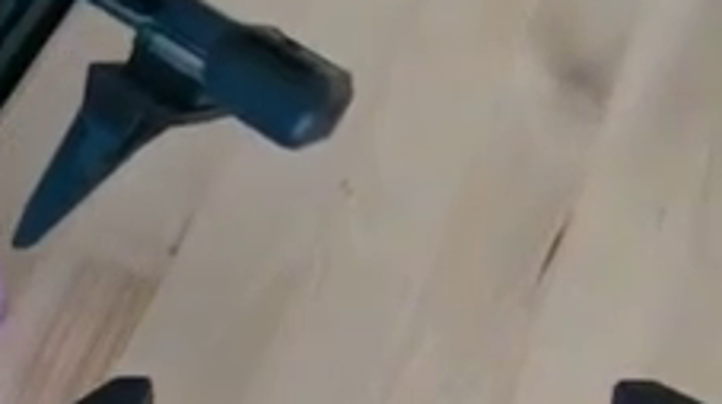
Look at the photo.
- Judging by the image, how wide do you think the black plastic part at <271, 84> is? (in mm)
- 25 millimeters
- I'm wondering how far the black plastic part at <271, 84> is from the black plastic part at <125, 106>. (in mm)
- 47 millimeters
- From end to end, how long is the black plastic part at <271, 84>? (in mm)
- 40 millimeters
